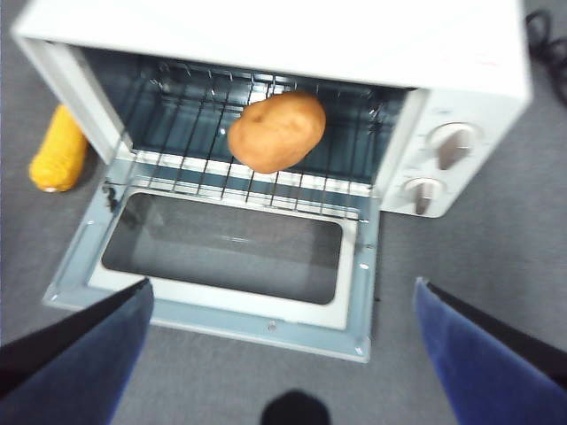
1. After a quarter turn clockwise, is the yellow-orange ball above or below the orange-brown potato?
above
2. If the yellow-orange ball slid a bit leftward in the camera's view, would the room between it and the gripper become smaller or larger?
larger
